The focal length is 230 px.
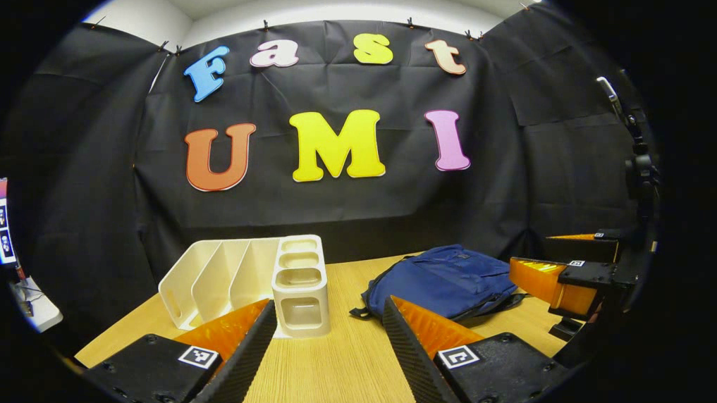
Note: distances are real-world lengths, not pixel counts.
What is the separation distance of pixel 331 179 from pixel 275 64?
0.644 metres

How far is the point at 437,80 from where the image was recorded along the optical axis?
89.8cm

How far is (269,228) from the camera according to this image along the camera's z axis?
0.774 metres

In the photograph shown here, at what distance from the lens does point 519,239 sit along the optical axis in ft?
2.535

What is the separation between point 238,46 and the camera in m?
0.731

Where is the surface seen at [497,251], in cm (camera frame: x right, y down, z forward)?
(57.8, 22.8, 78.6)

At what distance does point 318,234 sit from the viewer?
2.670 ft

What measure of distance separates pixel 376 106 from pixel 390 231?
22.85 inches

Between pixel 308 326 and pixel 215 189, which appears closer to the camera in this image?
pixel 308 326

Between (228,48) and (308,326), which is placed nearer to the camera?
(308,326)

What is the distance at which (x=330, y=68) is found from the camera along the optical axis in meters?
0.811

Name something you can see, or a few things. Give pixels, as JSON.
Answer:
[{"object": "desk", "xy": [323, 387]}]

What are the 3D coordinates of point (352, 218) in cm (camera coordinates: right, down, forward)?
(-2.3, 7.3, 83.9)

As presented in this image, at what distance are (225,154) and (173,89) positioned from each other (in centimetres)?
53.9

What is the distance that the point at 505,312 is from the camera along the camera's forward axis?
388mm

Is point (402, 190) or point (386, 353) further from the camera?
point (402, 190)

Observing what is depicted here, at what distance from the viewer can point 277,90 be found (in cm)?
77.1

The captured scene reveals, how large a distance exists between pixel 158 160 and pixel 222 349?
1.010 m
